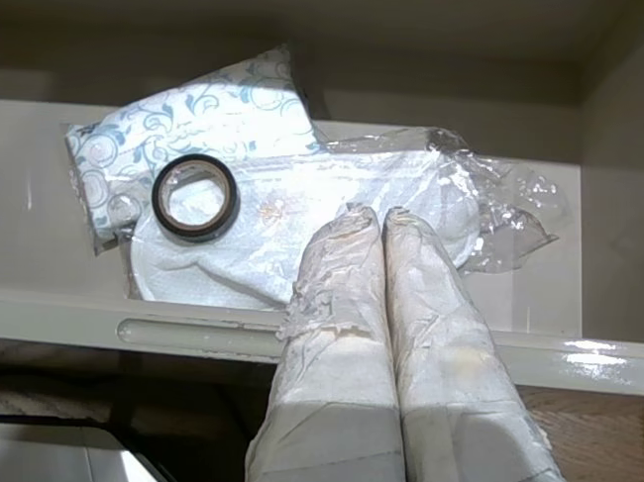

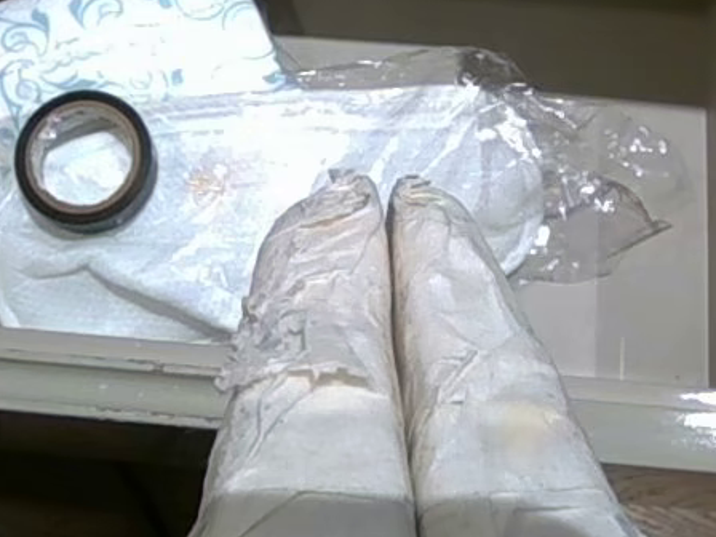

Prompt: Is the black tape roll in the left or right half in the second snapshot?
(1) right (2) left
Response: (2) left

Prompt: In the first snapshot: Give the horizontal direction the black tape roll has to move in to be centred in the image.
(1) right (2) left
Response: (1) right

